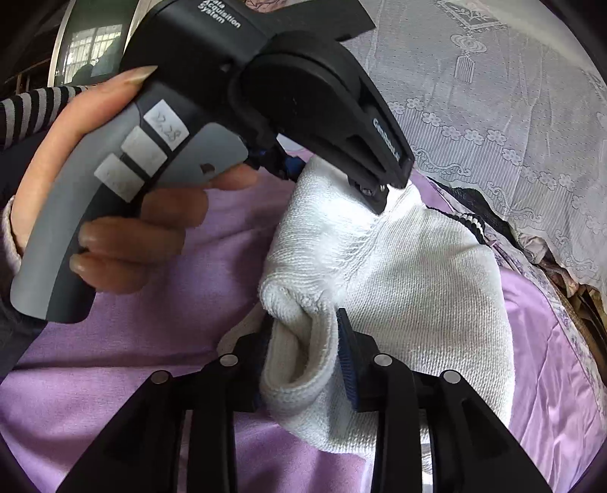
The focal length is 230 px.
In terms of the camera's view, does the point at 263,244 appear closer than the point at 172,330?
No

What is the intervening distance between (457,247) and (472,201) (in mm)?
474

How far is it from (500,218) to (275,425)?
62.7 cm

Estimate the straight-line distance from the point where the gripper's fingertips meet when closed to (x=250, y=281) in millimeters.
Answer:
41

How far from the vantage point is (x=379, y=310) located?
0.400 feet

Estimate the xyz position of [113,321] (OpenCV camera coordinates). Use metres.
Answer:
(-0.100, 0.033, 0.088)

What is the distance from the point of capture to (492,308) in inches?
4.12

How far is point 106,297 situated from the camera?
0.094 metres

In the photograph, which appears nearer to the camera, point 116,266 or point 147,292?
point 116,266

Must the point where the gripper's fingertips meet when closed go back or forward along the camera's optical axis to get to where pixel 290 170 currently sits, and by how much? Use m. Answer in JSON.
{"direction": "forward", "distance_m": 0.035}

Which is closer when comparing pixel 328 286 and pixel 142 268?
pixel 142 268

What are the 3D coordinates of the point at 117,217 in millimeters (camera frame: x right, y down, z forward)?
(-68, -15, 63)

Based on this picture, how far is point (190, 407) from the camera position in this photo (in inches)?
2.50

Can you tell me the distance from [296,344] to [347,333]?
0.92 inches

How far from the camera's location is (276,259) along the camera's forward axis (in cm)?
11.2

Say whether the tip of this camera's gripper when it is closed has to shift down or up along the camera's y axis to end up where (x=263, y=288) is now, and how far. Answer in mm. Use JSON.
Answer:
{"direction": "up", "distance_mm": 23}

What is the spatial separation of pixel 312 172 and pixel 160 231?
0.337ft

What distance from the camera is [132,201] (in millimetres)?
66

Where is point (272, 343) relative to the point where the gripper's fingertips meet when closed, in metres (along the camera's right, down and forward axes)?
(-0.016, 0.000, -0.033)

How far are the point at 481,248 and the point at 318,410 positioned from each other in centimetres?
16.3

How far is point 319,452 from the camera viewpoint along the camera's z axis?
82 millimetres

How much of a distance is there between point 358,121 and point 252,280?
102 mm

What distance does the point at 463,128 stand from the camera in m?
0.413

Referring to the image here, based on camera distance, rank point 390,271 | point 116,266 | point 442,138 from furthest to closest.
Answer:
point 442,138 > point 390,271 > point 116,266

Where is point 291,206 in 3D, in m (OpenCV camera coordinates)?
(-0.008, -0.030, 0.134)

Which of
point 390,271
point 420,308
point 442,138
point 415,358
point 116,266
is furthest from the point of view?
point 442,138

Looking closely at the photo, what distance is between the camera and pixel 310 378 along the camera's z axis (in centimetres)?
8.0
